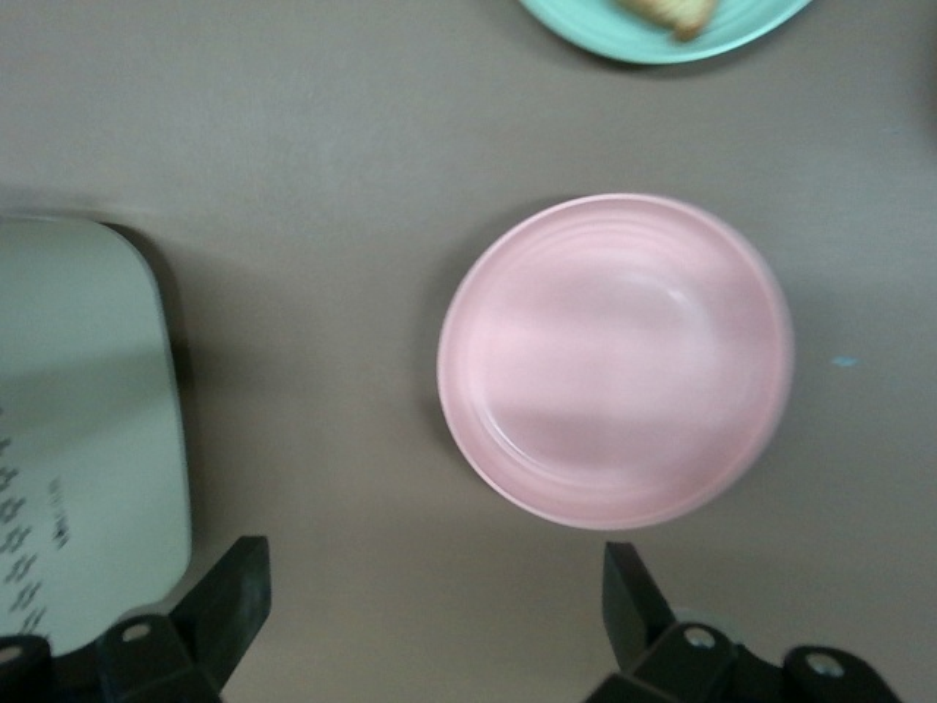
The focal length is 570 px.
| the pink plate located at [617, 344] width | 21.0 cm. |
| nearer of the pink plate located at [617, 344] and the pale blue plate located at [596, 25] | The pale blue plate. |
